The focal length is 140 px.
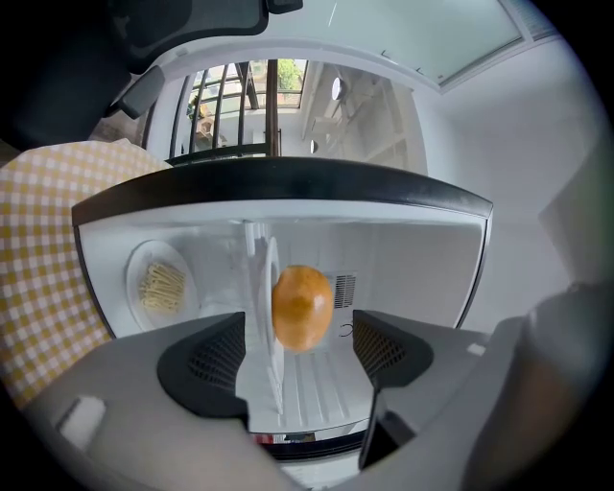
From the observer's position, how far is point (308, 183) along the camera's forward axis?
0.214 ft

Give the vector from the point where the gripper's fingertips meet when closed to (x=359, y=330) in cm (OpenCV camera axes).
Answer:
(2.3, -0.2, -3.3)

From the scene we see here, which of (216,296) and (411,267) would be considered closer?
(411,267)

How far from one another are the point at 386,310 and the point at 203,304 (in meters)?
0.388

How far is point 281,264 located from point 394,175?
0.252 meters

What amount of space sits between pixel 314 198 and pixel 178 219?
7.2 centimetres

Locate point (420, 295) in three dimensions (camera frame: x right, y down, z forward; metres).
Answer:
(0.173, 0.079, 0.181)

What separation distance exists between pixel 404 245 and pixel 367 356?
7.71 inches

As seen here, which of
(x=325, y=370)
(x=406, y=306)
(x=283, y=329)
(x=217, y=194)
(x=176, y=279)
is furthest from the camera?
(x=325, y=370)

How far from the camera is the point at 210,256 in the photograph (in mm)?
267

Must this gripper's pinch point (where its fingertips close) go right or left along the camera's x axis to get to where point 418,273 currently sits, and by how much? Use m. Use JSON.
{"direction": "right", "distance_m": 0.161}

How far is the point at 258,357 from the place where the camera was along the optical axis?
31.4 centimetres

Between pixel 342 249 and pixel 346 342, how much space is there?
0.274 metres

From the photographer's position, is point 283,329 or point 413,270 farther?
point 413,270

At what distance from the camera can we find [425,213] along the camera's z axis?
7.9cm

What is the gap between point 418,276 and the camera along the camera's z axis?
0.185 metres

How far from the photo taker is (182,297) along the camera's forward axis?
0.594 ft

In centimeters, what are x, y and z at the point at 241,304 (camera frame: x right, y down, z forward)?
(-15.0, 13.8, 30.1)

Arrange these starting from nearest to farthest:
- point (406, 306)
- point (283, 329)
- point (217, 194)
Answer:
point (217, 194), point (283, 329), point (406, 306)

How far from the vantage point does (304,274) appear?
0.393 feet

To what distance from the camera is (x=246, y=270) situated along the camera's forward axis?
28.6 cm

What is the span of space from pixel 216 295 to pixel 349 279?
30.5 cm

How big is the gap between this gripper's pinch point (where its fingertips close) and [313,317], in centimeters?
0.8

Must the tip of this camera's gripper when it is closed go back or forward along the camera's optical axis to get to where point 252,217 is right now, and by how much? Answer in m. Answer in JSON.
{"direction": "back", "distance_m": 0.042}

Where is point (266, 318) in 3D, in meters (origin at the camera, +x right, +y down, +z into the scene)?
(-0.031, 0.057, 0.101)

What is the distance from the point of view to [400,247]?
0.216 m

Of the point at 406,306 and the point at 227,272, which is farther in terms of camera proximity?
the point at 227,272
